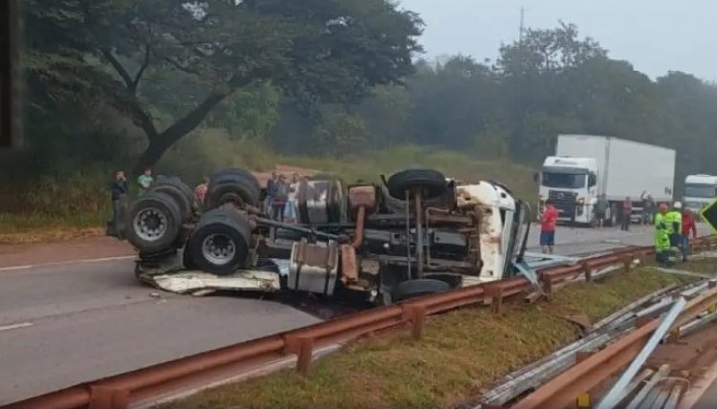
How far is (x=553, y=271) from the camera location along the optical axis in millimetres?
14125

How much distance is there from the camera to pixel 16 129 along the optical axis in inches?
98.8

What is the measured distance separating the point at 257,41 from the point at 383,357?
2302cm

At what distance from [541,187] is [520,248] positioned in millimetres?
31041

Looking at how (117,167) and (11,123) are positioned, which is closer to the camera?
(11,123)

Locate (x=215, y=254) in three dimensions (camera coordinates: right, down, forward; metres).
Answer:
(-1.83, 0.64, 13.30)

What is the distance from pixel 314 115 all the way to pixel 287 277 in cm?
3292

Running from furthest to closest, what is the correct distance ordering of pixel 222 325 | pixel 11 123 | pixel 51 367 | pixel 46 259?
pixel 46 259 > pixel 222 325 > pixel 51 367 > pixel 11 123

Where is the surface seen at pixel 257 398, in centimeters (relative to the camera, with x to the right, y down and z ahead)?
(-67, 129, 690)

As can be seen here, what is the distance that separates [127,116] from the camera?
99.2 feet

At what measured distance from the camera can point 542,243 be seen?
83.2ft

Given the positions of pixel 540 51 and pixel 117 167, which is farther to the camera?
pixel 540 51

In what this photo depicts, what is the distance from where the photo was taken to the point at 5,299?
13.1 metres

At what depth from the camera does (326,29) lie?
1390 inches

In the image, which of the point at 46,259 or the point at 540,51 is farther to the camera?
the point at 540,51

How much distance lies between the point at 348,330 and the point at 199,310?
450 cm

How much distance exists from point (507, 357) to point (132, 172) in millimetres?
22163

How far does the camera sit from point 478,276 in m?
13.3

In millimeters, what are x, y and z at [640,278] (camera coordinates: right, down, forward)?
(4896, 1288, 18031)

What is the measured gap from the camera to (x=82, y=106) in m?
27.1

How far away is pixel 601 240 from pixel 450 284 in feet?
74.8

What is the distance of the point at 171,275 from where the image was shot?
1380 cm

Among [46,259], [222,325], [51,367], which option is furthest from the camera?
[46,259]
